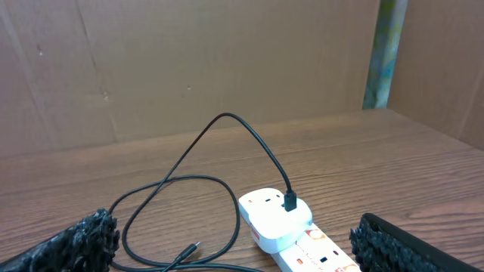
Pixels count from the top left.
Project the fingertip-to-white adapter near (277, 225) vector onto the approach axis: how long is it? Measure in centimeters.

I'd say 12.9 cm.

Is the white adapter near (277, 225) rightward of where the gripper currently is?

Yes.

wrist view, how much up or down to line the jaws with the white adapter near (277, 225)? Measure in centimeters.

Target offset 12.8 cm down.

